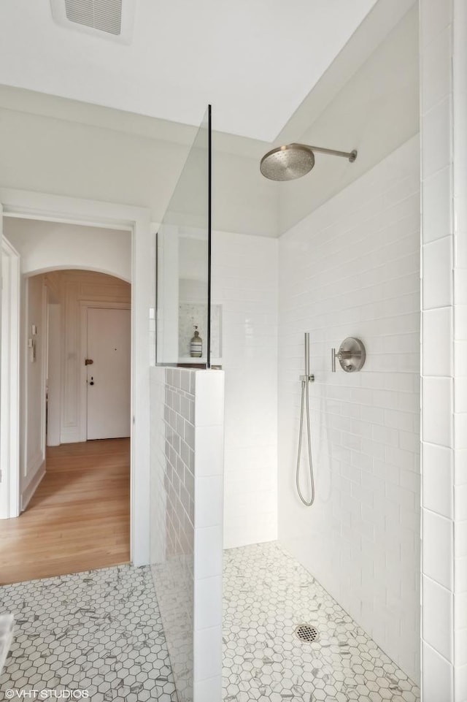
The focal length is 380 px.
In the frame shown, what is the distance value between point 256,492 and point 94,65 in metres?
2.52

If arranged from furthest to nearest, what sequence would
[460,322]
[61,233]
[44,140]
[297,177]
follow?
[61,233]
[44,140]
[297,177]
[460,322]

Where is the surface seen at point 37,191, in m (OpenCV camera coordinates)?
(-1.11, -0.90, 2.13)

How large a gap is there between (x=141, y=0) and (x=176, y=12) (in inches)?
5.3

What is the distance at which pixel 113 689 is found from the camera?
4.59 ft

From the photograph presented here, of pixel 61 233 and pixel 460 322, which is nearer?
pixel 460 322

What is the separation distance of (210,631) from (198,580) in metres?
0.16

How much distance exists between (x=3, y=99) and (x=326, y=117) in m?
1.74

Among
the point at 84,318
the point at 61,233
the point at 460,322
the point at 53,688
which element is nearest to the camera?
the point at 460,322

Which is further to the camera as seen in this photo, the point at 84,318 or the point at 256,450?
the point at 84,318

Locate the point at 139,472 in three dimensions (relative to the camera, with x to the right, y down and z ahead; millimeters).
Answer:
(-563, 722, 2244)

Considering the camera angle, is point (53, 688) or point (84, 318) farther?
point (84, 318)

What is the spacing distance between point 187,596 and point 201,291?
963 millimetres

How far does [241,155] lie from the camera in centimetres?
254

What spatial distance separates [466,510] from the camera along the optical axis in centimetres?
77

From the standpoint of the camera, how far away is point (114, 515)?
2945 mm

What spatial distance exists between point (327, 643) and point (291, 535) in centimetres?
77

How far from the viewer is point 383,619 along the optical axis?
1.57 meters

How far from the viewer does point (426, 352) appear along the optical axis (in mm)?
847

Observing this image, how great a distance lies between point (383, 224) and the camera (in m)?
1.59

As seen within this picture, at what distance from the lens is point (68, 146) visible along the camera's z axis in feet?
7.19

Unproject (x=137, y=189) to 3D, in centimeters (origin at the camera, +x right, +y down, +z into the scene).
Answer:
(-59, -99, 231)

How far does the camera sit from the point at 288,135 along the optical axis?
7.54ft
